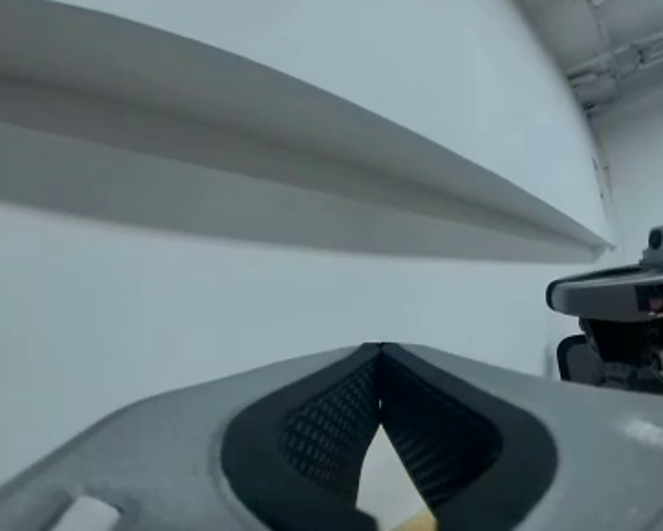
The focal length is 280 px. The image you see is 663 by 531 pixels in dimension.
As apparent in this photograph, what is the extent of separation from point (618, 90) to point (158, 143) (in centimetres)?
353.7

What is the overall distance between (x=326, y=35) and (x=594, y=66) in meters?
2.840

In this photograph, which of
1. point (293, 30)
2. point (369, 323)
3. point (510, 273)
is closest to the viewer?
point (293, 30)

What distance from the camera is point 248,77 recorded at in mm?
253

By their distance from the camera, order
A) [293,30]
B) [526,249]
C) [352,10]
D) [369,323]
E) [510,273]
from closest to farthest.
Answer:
[293,30] → [352,10] → [369,323] → [510,273] → [526,249]

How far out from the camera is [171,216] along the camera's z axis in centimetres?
34.5

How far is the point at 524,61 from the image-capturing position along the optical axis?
0.762 metres

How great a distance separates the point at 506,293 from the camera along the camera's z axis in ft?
2.465

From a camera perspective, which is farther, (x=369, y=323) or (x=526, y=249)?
(x=526, y=249)

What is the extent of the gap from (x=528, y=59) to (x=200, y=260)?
1.444m

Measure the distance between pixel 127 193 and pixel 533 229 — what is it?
1226mm

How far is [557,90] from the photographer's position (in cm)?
108.3

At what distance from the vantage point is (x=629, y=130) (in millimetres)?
1554

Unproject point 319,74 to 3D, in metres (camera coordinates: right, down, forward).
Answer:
(-0.021, -0.210, 0.264)

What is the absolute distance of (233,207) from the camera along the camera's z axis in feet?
1.264

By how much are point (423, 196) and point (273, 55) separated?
445 millimetres

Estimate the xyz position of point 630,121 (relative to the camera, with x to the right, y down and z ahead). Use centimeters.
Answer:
(294.5, -129.9, 151.4)

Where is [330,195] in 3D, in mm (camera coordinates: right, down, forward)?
(-4, -119, 463)

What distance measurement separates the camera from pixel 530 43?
3.068 ft

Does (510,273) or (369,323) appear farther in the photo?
(510,273)

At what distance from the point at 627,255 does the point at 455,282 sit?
2.764 m

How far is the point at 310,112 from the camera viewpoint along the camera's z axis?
0.316m
